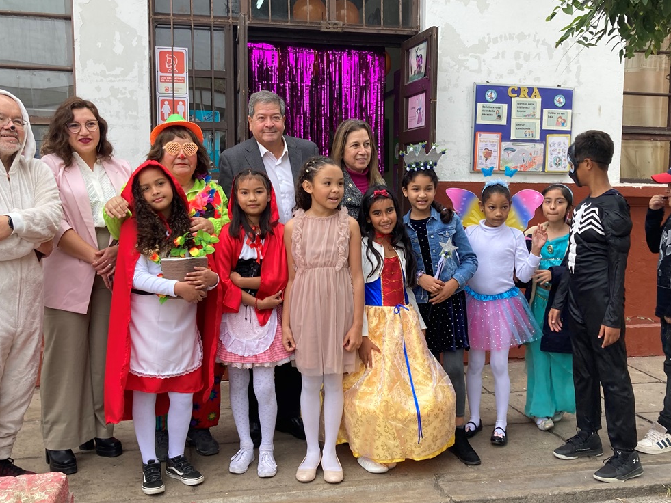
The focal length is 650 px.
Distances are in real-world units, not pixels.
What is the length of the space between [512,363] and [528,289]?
4.85 feet

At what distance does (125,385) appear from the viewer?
3.24 metres

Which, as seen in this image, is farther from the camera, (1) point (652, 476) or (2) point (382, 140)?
(2) point (382, 140)

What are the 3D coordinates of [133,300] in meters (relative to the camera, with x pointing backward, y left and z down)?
(-3.29, 1.00, 0.24)

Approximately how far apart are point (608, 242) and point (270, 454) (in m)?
2.12

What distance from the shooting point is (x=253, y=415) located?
13.1 ft

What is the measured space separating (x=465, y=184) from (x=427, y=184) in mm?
2102

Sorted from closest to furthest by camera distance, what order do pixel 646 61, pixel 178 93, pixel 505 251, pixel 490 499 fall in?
pixel 490 499
pixel 505 251
pixel 178 93
pixel 646 61

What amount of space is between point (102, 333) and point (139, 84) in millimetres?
2224

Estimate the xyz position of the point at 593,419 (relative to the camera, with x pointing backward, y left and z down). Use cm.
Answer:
(-367, -147, 96)

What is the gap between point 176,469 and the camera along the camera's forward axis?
338cm

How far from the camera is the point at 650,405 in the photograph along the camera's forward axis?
4601 millimetres

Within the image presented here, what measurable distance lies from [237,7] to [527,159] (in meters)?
2.74

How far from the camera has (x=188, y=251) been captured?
3.26m

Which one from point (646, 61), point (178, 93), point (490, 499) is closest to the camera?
point (490, 499)

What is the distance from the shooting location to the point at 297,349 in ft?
11.0

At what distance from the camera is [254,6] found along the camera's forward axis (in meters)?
5.34

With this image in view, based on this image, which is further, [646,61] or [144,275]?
[646,61]

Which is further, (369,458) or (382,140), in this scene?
(382,140)

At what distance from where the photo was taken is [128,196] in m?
3.28

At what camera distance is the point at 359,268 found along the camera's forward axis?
3413 mm

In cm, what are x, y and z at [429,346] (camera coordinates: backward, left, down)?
(-373, -54, 54)

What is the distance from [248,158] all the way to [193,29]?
1856 mm
